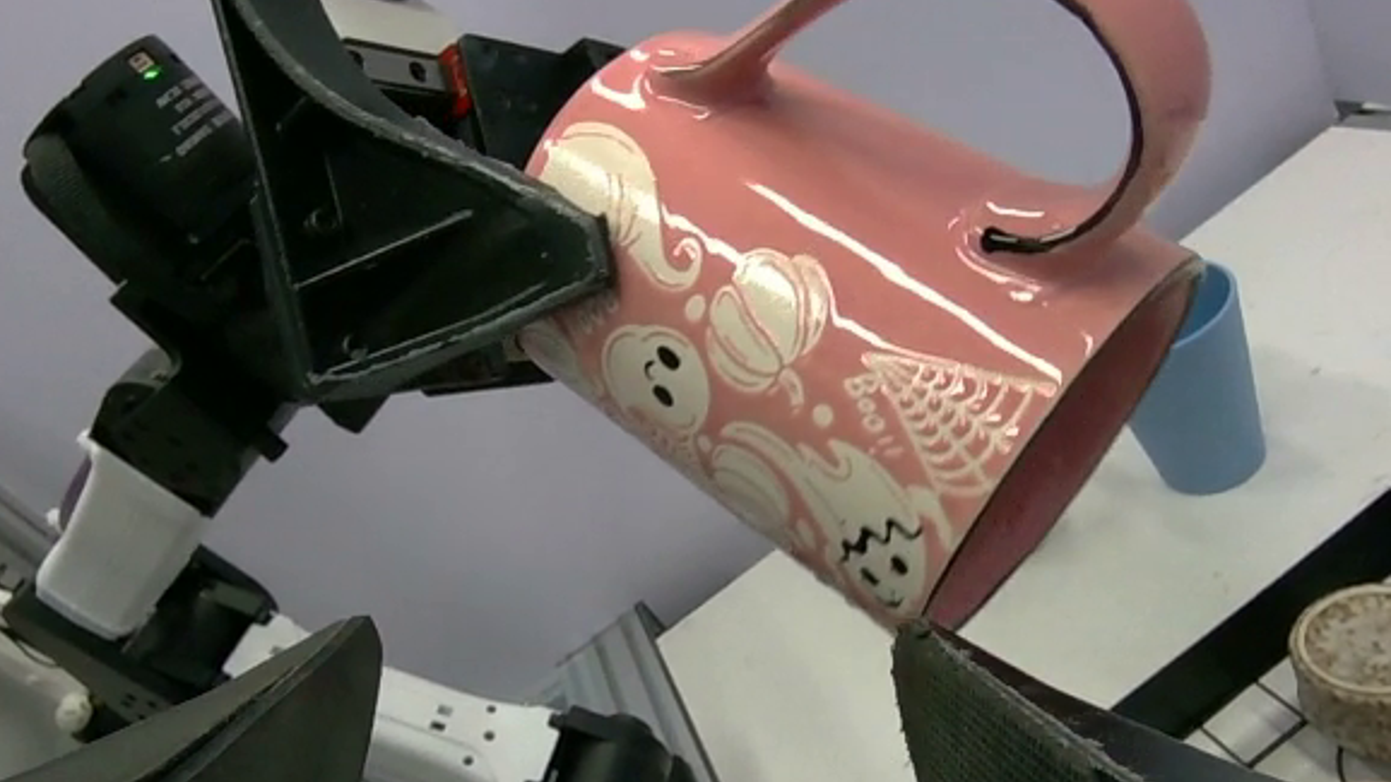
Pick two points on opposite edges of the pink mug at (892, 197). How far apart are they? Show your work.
Actual size ~ 11.3 cm
Endpoints: (675, 34), (1145, 386)
Apparent size = sqrt((1145 - 675)**2 + (386 - 34)**2) = 587 px
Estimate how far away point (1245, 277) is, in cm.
70.3
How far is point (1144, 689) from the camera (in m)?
0.45
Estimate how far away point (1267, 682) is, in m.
0.46
